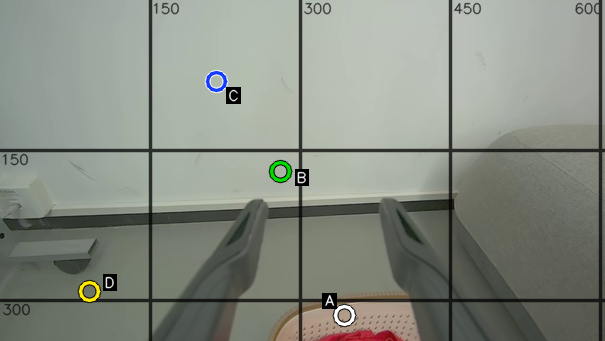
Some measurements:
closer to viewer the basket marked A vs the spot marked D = basket marked A
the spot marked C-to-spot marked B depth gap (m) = 0.132
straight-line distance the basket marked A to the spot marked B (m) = 0.385
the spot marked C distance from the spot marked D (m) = 0.531
